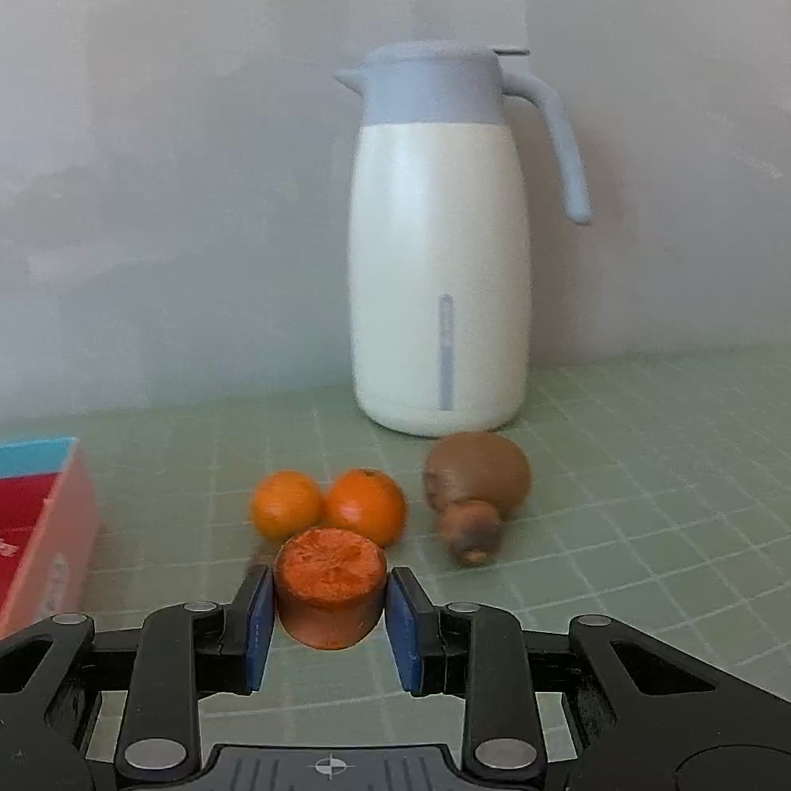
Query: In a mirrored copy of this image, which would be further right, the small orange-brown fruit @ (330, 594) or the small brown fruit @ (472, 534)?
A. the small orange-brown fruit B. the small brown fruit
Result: A
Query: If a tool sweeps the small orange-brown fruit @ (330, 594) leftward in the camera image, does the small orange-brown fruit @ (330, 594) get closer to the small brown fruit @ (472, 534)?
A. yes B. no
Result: B
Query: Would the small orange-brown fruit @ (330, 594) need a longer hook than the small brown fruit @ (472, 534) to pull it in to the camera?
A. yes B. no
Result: B
